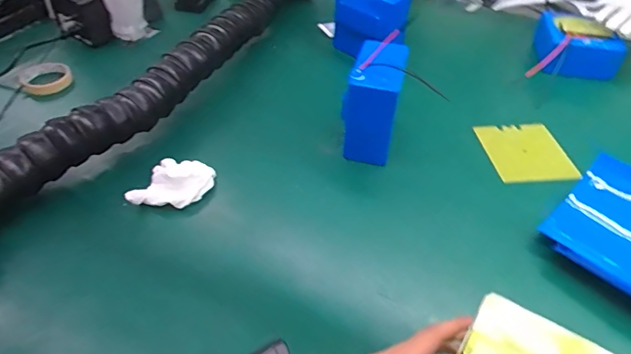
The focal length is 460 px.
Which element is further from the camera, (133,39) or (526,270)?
(133,39)

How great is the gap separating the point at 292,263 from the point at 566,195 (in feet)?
1.384

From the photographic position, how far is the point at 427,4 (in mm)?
1195

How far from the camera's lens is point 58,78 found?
0.863 metres

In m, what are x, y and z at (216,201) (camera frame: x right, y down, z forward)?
(-0.148, 0.037, 0.681)

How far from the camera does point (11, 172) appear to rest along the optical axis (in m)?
0.608

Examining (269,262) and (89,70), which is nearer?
(269,262)

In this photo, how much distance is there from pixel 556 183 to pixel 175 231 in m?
0.576

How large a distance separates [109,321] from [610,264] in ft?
2.104

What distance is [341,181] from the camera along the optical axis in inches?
28.31

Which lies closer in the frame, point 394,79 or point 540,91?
point 394,79

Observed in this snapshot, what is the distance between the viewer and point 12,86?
86.7cm

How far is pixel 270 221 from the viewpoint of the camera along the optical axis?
26.07 inches

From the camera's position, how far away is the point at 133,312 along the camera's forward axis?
550 mm

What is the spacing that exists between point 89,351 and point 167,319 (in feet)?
0.290

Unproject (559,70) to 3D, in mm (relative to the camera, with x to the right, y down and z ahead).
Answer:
(475, -208, 885)

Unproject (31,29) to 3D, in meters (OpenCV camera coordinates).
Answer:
(-0.603, -0.313, 0.965)

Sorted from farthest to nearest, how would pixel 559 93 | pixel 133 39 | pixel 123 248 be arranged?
pixel 133 39 → pixel 559 93 → pixel 123 248

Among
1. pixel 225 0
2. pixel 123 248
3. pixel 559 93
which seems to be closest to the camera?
pixel 123 248

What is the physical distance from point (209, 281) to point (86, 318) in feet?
0.481

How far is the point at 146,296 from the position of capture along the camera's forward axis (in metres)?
0.567

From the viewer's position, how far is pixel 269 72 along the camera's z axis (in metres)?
0.915

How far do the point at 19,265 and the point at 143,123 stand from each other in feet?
0.862
